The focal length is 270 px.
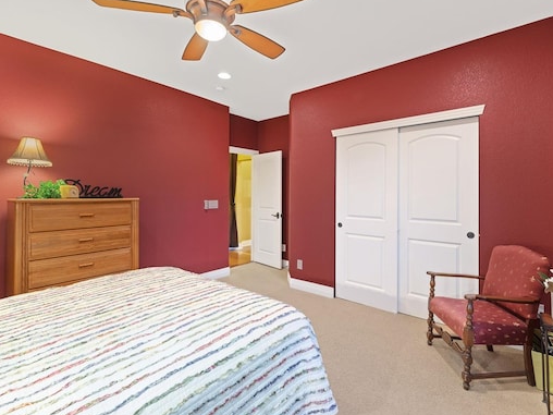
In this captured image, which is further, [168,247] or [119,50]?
[168,247]

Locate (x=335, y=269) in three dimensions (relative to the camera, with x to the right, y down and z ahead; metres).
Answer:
(0.77, 0.78, 3.47)

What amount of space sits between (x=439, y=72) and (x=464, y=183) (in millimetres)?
1141

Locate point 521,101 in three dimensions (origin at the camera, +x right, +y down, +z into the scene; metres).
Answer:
(2.11, -0.91, 2.23)

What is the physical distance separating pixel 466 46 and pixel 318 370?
3.04 metres

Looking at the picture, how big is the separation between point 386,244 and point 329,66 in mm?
2091

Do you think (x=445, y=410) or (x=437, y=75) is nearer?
(x=445, y=410)

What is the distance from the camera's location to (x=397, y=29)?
2.30 meters

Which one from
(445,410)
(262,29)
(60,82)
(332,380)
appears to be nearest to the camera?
(445,410)

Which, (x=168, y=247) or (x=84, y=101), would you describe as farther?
(x=168, y=247)

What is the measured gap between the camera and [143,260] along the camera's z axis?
3443mm

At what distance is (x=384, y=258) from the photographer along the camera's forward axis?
305 cm

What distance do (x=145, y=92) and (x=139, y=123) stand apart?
16.1 inches

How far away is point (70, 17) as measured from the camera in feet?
7.48

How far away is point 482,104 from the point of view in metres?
2.41

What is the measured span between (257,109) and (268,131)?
0.60m

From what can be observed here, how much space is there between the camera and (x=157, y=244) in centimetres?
358

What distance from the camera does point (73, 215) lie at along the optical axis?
2.47 metres

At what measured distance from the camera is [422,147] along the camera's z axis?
2749mm

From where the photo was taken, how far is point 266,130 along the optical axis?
5125 mm

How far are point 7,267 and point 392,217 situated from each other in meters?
3.70

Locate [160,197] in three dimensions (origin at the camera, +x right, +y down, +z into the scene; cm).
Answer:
(-150, -13, 363)

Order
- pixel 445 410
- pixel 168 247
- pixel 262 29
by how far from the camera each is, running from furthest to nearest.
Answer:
1. pixel 168 247
2. pixel 262 29
3. pixel 445 410
